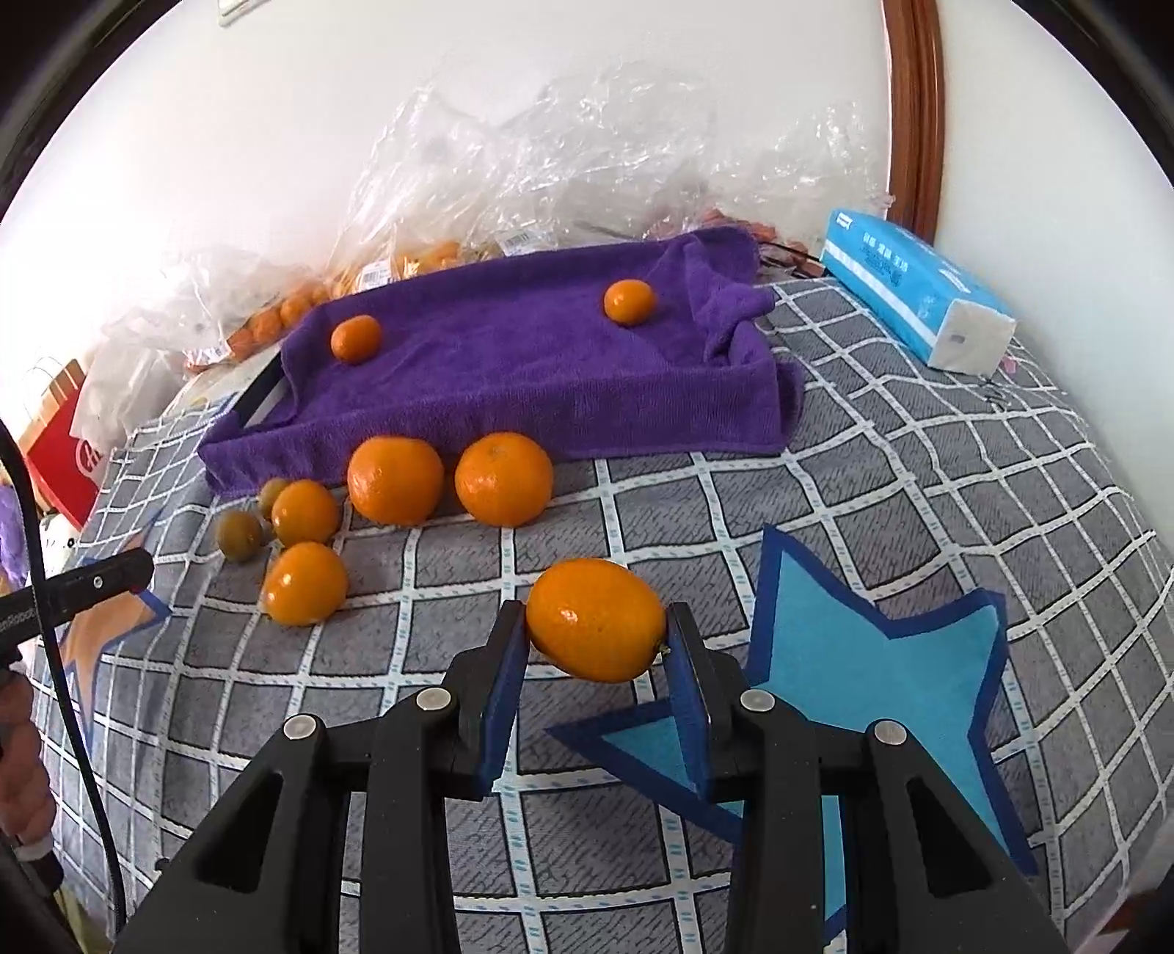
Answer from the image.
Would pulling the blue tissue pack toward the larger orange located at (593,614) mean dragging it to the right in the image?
no
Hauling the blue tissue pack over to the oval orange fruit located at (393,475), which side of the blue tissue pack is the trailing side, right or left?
right
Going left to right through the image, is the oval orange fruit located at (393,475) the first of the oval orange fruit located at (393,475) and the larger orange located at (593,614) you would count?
yes
